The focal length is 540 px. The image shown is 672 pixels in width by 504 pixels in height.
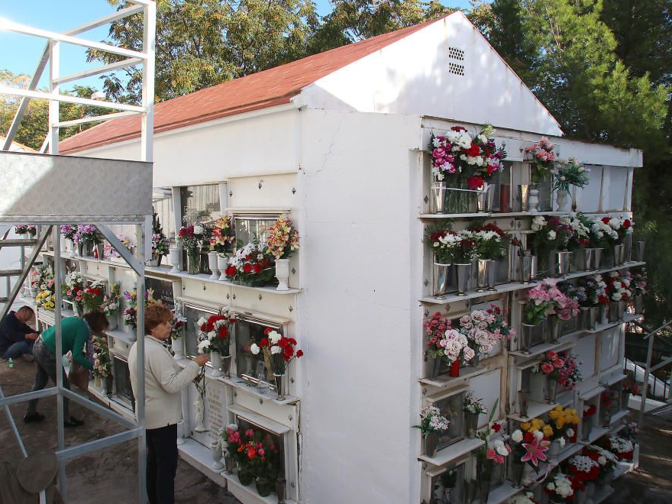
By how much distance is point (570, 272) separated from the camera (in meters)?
5.77

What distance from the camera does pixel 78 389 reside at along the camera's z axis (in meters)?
8.46

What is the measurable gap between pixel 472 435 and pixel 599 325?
2.39 metres

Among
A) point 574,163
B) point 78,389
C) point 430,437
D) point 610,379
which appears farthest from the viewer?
point 78,389

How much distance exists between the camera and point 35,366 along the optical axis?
10790 millimetres

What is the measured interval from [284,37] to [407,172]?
1615cm

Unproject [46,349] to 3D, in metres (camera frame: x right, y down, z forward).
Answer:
(-3.89, 1.31, 7.13)

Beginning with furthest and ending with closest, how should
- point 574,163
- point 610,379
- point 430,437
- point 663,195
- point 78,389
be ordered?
1. point 663,195
2. point 78,389
3. point 610,379
4. point 574,163
5. point 430,437

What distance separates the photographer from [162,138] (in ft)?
23.3

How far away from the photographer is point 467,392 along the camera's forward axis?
4.88 m

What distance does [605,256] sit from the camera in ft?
20.5

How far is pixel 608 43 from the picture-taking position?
985 centimetres

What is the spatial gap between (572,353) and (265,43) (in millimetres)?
16024

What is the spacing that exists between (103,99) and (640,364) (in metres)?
9.26

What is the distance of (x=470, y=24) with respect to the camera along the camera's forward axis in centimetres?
725

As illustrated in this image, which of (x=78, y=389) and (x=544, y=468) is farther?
(x=78, y=389)

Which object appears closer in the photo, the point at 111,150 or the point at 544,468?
the point at 544,468

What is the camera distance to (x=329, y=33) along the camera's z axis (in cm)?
1868

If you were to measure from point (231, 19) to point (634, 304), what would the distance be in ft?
51.3

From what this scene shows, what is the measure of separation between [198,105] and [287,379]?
4650mm

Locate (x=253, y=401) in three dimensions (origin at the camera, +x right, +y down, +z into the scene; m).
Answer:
(-0.88, 1.60, 5.74)

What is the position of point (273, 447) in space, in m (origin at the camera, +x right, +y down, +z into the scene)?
(-0.62, 1.96, 5.38)

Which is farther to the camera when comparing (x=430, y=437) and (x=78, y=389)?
(x=78, y=389)
